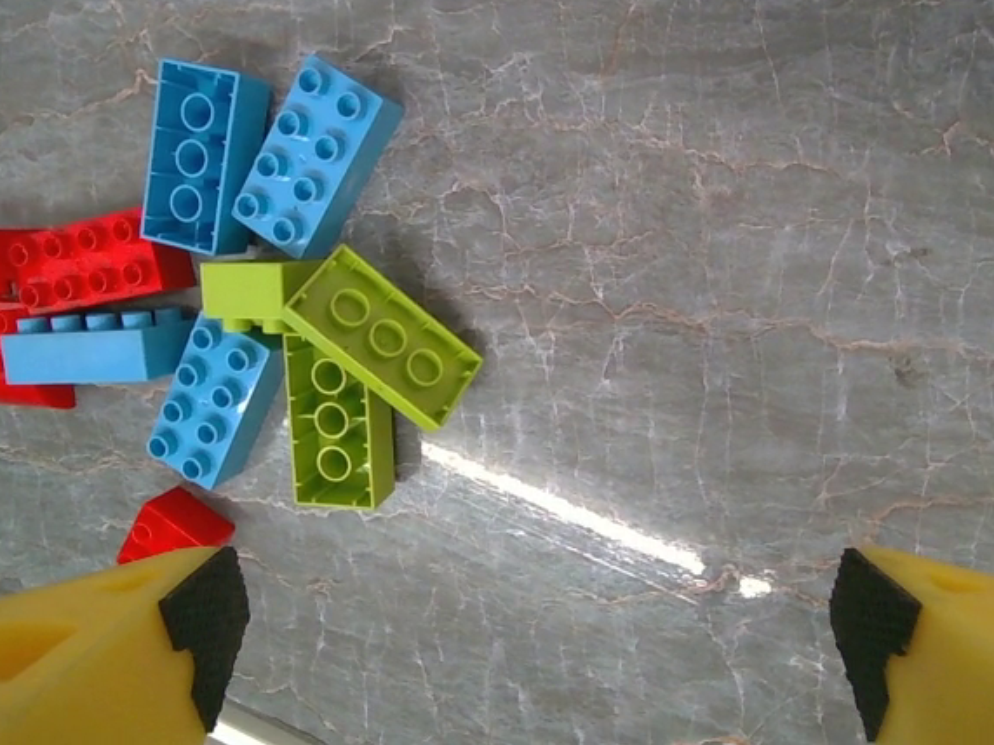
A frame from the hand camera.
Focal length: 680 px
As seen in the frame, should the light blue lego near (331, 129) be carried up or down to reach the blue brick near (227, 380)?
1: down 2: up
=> 1
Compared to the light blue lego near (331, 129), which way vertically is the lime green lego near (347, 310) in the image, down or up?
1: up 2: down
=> 2
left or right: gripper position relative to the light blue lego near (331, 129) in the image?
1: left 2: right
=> 2
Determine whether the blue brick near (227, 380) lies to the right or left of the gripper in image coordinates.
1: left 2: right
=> 1
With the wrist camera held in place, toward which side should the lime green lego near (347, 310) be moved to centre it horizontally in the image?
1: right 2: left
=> 1
